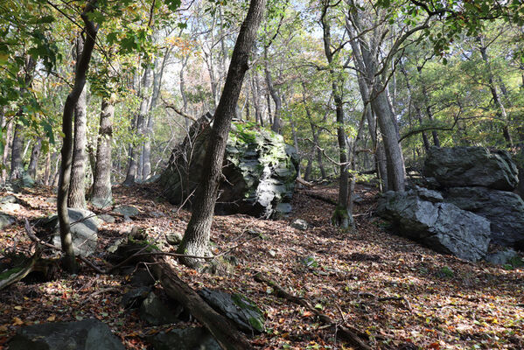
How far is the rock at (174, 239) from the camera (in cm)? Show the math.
Edge pixels: (165, 237), (182, 237)
True size ≈ 35.2 cm
Size in pixels = 182 − 165 = 17 px
Focal length ≈ 280 px
Distance from the camera = focal length × true size ÷ size in pixels = 280 × 35.2 ÷ 17 = 579.8 cm
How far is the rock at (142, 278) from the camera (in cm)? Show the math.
Edge pixels: (130, 280), (154, 280)
True size ≈ 35.9 cm
Size in pixels = 154 − 130 = 24 px
Distance from the camera = focal length × true size ÷ size in pixels = 280 × 35.9 ÷ 24 = 418.8 cm
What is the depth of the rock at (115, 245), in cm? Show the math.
Edge pixels: (123, 238), (109, 252)
True size ≈ 37.5 cm
Size in pixels = √((123 − 109)² + (252 − 238)²) = 20 px
Distance from the camera = focal length × true size ÷ size in pixels = 280 × 37.5 ÷ 20 = 525.0 cm
